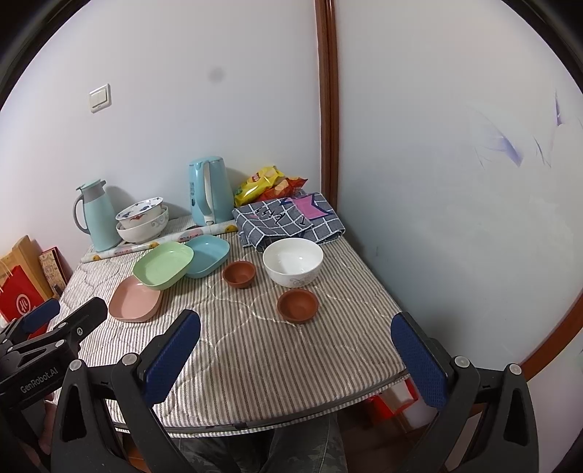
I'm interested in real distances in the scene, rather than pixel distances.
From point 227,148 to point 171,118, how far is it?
23.2cm

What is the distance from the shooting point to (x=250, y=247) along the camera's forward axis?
0.577 metres

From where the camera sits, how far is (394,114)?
0.434m

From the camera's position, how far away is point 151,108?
51.3 centimetres

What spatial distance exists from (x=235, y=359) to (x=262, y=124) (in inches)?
27.66

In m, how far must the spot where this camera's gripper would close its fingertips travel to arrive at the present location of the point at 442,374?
0.088

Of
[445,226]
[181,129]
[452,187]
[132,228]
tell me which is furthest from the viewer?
[181,129]

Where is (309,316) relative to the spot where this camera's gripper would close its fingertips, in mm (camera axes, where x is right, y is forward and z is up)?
(20, 238, -78)

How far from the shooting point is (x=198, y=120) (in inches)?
23.68

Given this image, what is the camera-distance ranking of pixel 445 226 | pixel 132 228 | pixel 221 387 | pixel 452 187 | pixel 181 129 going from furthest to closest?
1. pixel 181 129
2. pixel 132 228
3. pixel 445 226
4. pixel 452 187
5. pixel 221 387

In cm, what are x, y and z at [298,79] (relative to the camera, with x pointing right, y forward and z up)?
(0.4, 62.0, 58.9)

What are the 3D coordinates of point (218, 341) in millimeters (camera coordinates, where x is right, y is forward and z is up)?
(-137, 348, -161)

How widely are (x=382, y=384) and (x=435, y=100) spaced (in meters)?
0.528

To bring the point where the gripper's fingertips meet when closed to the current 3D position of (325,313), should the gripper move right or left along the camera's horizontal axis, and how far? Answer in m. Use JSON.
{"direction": "right", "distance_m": 0.052}

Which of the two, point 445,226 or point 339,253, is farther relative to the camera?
point 339,253

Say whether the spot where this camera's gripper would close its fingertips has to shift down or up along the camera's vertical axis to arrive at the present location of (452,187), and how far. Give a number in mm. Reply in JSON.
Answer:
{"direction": "up", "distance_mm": 154}

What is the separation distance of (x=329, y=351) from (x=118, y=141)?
87.9 cm

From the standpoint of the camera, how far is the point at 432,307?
1.507 ft

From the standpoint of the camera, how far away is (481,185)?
0.909ft

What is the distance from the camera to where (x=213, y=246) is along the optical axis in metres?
0.561

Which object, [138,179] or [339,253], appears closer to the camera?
[339,253]

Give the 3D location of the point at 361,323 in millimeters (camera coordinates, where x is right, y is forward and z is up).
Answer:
(117, 377, -135)

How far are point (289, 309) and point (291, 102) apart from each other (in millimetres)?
676

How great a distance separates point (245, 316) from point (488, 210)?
478 millimetres

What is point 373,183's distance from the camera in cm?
60.7

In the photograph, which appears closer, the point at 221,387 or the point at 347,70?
the point at 221,387

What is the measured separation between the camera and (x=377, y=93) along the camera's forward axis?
46.0 cm
